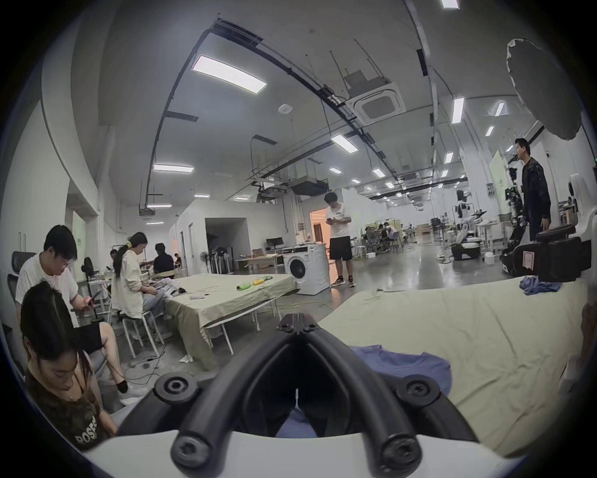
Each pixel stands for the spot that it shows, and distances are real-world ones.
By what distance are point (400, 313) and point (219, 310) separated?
3.614 ft

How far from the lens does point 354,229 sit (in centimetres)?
747.4

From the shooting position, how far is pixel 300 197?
8.537 meters

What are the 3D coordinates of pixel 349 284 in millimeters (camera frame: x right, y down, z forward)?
(961, 852, 3177)

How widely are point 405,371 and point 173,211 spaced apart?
36.398ft

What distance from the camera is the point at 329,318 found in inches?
35.69

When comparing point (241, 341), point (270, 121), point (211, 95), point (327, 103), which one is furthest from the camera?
point (270, 121)

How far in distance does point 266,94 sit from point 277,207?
533.0 cm

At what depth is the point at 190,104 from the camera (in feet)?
11.466

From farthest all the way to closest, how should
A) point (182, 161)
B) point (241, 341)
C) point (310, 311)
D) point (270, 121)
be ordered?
point (182, 161) → point (270, 121) → point (310, 311) → point (241, 341)

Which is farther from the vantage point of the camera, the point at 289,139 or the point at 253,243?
the point at 253,243

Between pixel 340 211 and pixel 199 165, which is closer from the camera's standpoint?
pixel 340 211

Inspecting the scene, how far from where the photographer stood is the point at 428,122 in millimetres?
4802

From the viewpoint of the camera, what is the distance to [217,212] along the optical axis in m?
6.429

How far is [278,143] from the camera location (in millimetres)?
6730

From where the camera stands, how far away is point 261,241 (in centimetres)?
775.5

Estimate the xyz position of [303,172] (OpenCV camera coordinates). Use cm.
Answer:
(28.1, -342.1, 853.3)

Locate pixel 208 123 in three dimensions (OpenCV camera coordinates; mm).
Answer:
(-3021, -3888, 4586)

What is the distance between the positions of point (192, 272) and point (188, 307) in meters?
6.653

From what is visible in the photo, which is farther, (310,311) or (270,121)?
(270,121)

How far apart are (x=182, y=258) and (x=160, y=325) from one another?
706.2 cm

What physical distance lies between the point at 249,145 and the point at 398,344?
25.499 feet

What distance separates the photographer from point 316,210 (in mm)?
8290
